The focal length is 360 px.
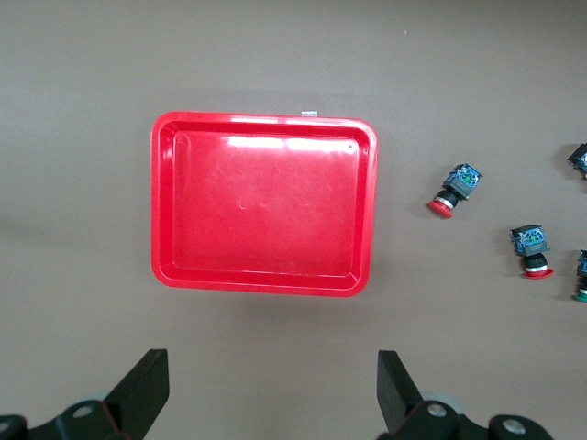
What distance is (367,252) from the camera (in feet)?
1.744

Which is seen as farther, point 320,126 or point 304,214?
point 304,214

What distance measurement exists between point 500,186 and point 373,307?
26.9 centimetres

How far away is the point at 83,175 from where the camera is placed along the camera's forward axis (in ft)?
1.836

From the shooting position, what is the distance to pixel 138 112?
544 mm

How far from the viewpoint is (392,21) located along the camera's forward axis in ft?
1.685

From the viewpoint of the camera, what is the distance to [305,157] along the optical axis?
0.541 meters

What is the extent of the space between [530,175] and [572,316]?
0.238 metres

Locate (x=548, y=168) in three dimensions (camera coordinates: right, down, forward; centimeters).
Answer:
(38.2, -8.4, 53.2)

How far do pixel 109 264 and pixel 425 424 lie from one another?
1.927 ft

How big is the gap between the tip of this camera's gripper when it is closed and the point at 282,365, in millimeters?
456

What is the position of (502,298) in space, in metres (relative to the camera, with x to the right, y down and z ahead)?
(0.327, 0.118, 0.560)

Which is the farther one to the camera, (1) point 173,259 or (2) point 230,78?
(1) point 173,259

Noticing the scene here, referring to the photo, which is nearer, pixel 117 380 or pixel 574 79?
pixel 574 79

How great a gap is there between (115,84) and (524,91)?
2.014 feet

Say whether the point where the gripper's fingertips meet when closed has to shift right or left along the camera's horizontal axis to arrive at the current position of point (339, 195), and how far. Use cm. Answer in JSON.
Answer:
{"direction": "right", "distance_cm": 7.7}

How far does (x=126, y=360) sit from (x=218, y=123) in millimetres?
424

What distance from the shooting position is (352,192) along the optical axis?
1.789ft

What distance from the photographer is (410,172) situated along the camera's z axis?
54.0 centimetres

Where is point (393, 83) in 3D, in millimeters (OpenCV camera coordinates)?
(145, -208, 525)

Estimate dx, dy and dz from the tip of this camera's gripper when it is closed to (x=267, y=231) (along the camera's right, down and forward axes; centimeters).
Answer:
(-3.5, -5.1, 39.3)

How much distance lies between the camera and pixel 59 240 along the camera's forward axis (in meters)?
0.575

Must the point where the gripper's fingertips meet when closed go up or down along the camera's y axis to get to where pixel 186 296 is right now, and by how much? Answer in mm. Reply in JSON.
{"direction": "down", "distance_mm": 56}

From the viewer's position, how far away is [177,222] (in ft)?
1.837

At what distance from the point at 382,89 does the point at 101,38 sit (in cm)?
43.1
